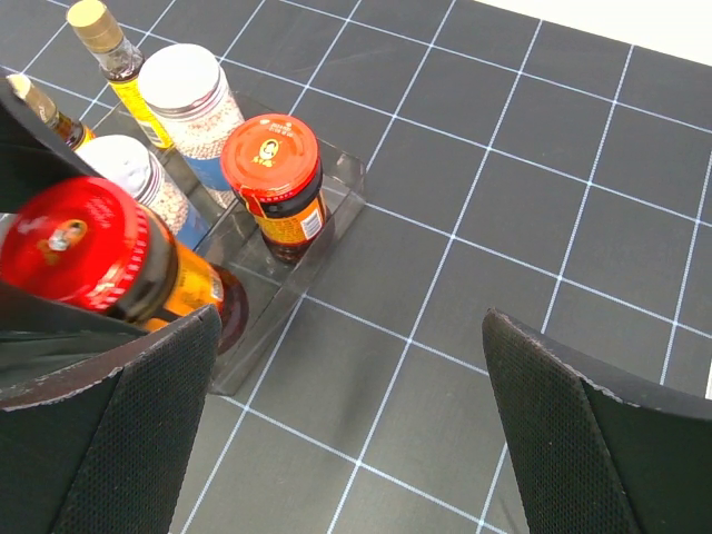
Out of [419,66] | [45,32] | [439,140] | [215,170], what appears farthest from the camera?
[45,32]

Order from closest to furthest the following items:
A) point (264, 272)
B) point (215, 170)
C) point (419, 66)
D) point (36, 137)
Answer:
point (36, 137) → point (215, 170) → point (264, 272) → point (419, 66)

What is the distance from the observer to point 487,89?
1.541 ft

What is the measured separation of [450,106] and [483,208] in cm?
12.5

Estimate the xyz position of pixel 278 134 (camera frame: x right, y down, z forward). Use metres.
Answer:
(-0.053, -0.089, 0.294)

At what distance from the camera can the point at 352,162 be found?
407 mm

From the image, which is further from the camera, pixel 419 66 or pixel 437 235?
pixel 419 66

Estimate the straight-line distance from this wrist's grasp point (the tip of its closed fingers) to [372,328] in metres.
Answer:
0.239

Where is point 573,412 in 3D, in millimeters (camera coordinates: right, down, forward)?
(44, 30, 88)

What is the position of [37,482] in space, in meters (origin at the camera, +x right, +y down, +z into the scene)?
(-0.050, 0.034, 0.067)

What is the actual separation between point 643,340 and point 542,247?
0.116 metres

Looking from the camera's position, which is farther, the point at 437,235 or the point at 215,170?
the point at 437,235

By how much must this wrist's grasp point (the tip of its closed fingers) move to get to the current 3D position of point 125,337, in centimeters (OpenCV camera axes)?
(-9.4, 1.2, 3.1)

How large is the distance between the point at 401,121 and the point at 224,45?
232 mm

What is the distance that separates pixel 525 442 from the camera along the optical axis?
0.113 metres

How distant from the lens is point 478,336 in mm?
379

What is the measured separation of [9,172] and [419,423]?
1.027ft

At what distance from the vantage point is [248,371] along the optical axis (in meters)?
0.375

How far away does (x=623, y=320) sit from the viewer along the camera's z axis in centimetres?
37.9

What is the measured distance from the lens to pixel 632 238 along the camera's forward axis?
1.330 ft

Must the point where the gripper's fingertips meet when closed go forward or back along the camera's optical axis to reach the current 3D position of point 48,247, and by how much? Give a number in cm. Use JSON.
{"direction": "forward", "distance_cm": 2.7}

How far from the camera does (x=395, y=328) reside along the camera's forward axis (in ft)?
1.260

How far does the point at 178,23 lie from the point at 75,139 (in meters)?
0.267

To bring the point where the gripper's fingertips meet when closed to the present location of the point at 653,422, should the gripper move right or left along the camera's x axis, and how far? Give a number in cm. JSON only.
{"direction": "right", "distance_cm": 4.7}

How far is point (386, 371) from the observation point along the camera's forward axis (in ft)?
1.220

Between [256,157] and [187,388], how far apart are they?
19.8 cm
